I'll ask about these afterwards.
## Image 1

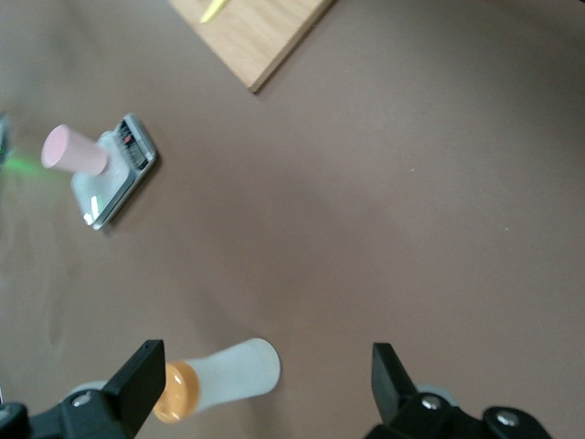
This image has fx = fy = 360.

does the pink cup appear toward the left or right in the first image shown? left
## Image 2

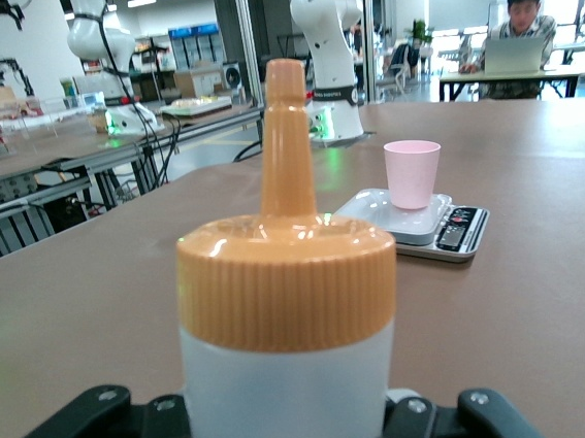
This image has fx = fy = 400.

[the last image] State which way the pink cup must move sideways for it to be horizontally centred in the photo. left
